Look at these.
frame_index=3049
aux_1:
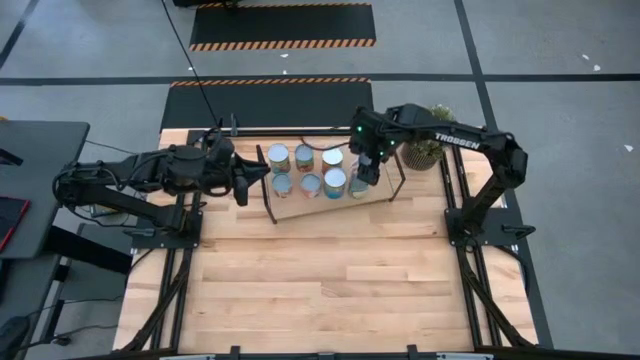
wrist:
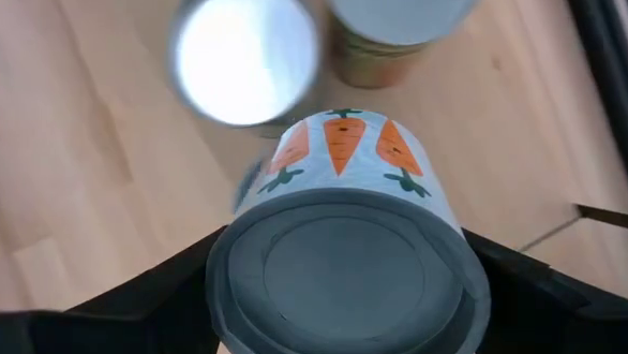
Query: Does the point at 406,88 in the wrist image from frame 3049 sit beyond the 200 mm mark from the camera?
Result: yes
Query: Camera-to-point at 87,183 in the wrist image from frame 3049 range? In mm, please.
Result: 307 mm
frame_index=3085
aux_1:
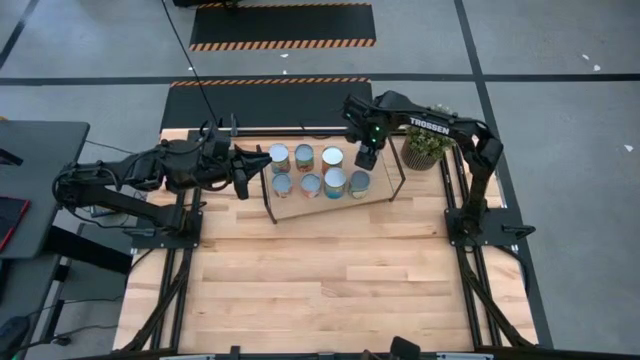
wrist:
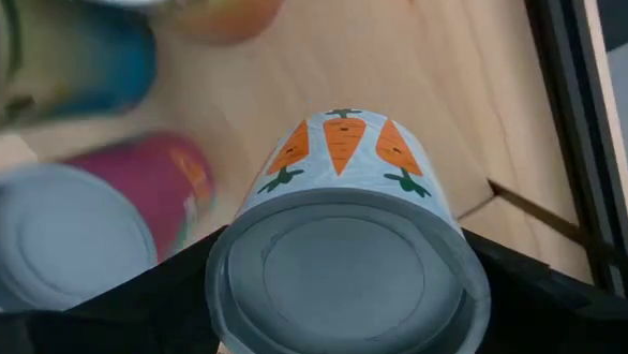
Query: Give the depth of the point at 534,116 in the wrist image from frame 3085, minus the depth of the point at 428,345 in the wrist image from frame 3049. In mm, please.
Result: 156 mm
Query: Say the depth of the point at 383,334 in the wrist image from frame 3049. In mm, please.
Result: 86 mm
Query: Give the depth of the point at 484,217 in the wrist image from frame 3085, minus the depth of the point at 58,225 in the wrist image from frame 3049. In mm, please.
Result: -55 mm
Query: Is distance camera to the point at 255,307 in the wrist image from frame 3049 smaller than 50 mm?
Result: no
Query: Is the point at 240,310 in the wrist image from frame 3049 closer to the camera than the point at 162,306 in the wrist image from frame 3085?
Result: no
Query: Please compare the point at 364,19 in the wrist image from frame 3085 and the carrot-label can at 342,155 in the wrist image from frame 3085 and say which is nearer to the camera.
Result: the carrot-label can at 342,155 in the wrist image from frame 3085
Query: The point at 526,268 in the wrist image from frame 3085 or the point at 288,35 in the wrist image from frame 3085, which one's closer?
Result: the point at 526,268 in the wrist image from frame 3085
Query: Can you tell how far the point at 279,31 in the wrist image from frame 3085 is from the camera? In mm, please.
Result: 219 mm
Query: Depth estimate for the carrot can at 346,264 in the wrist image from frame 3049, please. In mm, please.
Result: 80 mm
